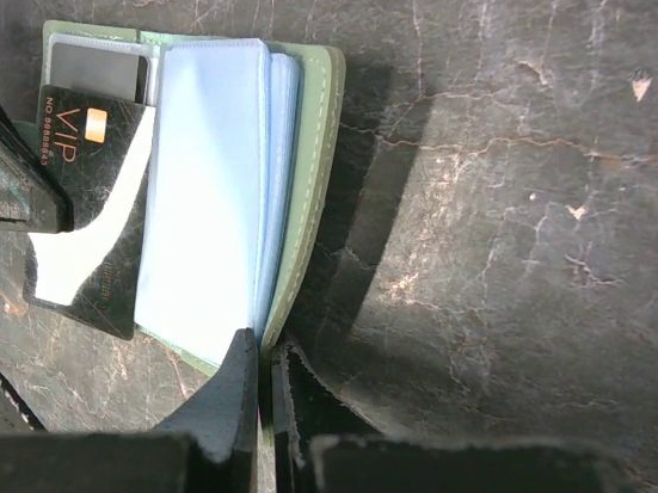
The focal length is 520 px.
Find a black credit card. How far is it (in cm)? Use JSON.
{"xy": [94, 129], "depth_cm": 18.1}
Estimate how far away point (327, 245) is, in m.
0.14
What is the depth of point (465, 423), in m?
0.12
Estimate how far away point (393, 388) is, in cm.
13.3
